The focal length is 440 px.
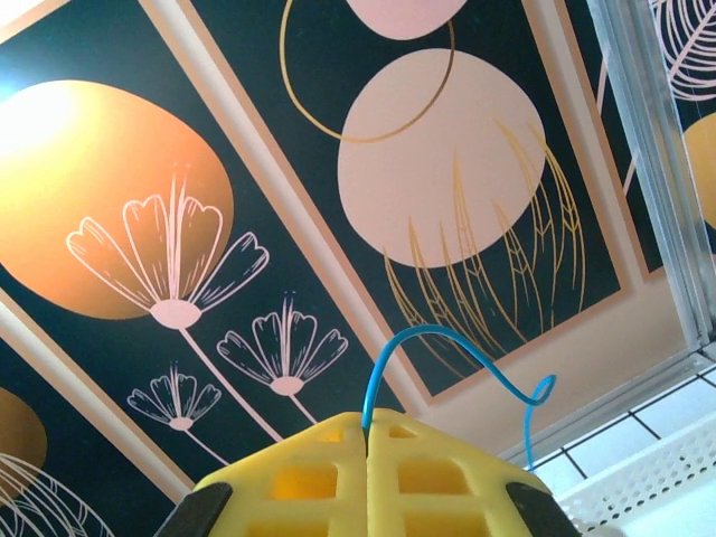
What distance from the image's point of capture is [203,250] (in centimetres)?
51.2

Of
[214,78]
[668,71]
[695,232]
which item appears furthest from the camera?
[695,232]

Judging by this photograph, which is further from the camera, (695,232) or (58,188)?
(695,232)

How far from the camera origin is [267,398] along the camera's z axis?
23.29 inches

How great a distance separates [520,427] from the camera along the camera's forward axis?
25.64 inches

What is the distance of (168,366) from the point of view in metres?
0.554

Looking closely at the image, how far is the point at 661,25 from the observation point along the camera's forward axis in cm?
46.4

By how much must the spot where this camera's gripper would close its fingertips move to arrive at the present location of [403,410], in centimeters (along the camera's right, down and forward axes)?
(6.3, 16.1, 53.9)

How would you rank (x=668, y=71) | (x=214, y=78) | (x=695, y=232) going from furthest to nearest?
1. (x=695, y=232)
2. (x=668, y=71)
3. (x=214, y=78)

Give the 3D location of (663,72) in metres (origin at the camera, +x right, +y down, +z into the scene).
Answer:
(0.342, -0.225, 0.489)

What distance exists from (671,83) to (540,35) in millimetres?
157

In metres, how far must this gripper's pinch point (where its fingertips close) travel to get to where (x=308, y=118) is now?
0.443

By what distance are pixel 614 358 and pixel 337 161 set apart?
0.503m

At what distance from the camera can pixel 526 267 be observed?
58.6 centimetres

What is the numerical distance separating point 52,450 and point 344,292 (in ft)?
1.420

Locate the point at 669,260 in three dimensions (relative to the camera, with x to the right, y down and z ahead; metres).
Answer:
(0.432, -0.018, 0.606)

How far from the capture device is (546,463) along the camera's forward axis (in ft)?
1.895

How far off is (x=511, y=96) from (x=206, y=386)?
0.518m

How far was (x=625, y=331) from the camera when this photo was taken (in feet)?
2.107

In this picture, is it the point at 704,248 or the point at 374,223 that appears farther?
the point at 704,248

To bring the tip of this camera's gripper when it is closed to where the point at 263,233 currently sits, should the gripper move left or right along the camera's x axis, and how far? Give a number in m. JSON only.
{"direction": "left", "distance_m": 0.112}

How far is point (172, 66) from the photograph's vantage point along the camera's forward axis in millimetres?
444

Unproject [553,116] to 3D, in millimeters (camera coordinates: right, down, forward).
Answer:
(234, -187, 524)

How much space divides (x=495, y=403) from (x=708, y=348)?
31.0 centimetres

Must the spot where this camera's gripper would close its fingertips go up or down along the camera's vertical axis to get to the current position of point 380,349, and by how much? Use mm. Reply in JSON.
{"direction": "down", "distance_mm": 68}

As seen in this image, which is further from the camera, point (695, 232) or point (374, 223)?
point (695, 232)

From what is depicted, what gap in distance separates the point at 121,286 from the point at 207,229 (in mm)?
122
